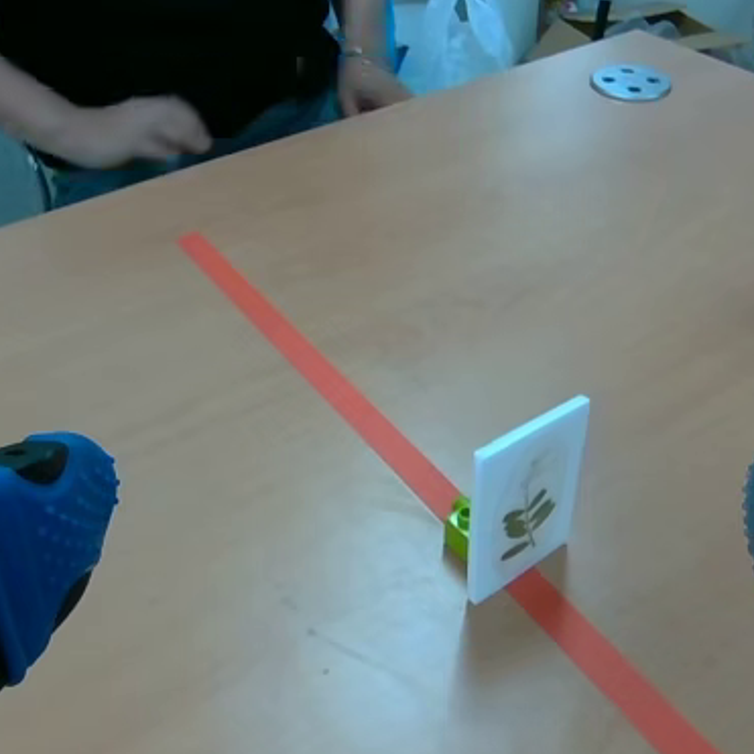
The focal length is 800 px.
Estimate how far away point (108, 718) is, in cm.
33.9
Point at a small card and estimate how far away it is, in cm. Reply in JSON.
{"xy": [527, 474], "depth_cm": 34.0}
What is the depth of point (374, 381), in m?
0.48
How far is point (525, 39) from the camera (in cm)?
275.7
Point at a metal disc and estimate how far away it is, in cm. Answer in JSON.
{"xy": [635, 84], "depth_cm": 78.3}
